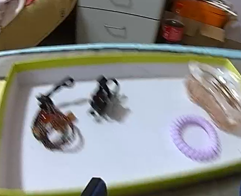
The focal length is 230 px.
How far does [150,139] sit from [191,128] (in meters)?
0.05

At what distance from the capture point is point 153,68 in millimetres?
281

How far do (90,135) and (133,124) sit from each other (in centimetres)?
4.6

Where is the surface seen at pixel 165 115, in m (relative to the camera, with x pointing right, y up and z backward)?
(0.049, -0.019, -0.245)

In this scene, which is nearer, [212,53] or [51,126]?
[51,126]

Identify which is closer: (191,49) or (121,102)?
(121,102)

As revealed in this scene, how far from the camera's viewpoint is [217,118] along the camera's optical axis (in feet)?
0.77

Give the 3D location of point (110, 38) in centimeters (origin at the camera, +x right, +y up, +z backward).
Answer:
(-5.5, 28.0, -105.6)

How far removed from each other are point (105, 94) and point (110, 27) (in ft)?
2.79

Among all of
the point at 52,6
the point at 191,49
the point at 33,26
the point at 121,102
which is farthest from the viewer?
the point at 52,6

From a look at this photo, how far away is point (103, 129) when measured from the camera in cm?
22.3

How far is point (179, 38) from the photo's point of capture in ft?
3.53

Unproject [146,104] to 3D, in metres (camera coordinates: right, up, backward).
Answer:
(0.029, -0.007, -0.253)

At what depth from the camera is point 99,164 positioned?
19.5 centimetres

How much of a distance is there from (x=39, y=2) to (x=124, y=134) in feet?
2.42

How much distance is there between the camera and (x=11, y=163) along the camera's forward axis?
0.607ft

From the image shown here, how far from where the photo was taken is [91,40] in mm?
1087

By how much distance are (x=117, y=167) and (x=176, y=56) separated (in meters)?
0.16

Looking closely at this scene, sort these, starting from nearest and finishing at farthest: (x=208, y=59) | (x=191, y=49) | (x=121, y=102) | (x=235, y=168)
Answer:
1. (x=235, y=168)
2. (x=121, y=102)
3. (x=208, y=59)
4. (x=191, y=49)

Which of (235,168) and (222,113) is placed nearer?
(235,168)

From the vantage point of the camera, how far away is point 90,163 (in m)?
0.20

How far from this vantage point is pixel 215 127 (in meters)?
0.24

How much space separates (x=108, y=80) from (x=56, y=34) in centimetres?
98.1
